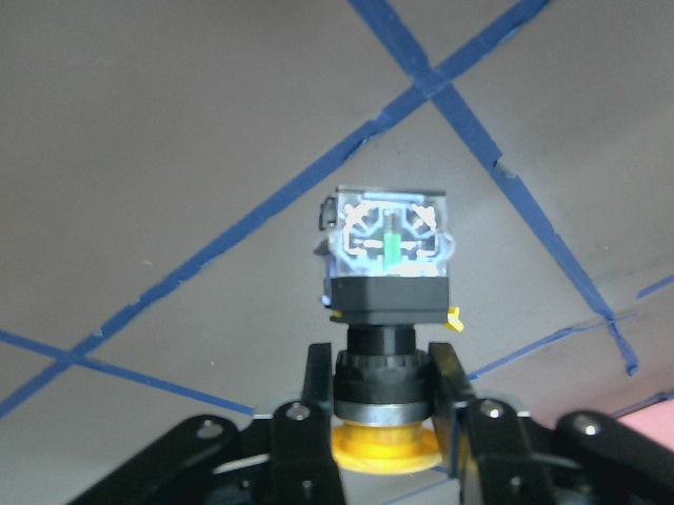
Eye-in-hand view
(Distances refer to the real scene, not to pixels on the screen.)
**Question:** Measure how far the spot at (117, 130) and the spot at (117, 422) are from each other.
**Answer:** 23.5 cm

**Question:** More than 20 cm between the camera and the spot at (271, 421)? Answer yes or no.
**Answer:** no

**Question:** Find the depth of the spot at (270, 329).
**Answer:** 28.6 cm

